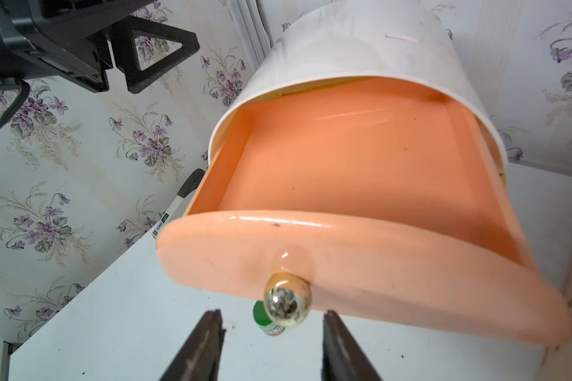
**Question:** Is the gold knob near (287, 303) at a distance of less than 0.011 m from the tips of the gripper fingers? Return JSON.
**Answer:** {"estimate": false}

